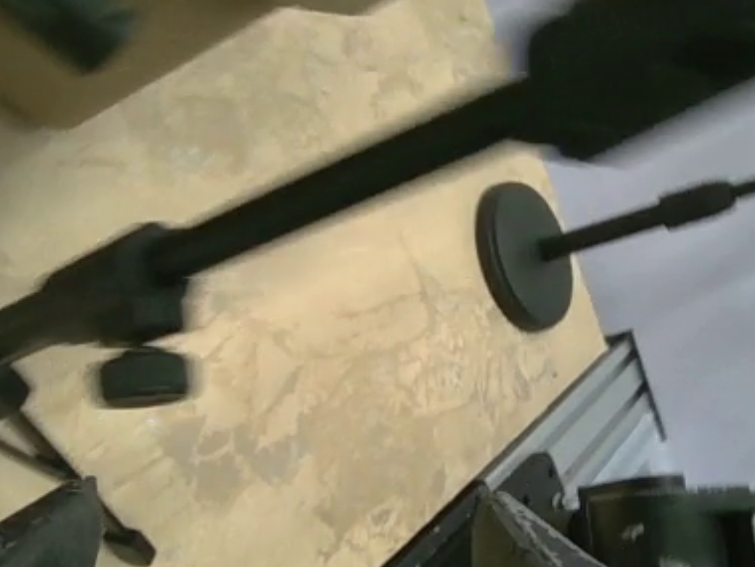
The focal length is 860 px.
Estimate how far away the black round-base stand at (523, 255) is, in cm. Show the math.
Actual span ≈ 10.7 cm
Edges: (503, 184), (544, 329)
Apparent span = √((544 - 503)² + (329 - 184)²) = 151 px
Depth = focal length × actual span / apparent span = 860 × 10.7 / 151 = 60.9 cm
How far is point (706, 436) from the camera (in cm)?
71.7
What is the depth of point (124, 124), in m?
0.378
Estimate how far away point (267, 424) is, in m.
0.406
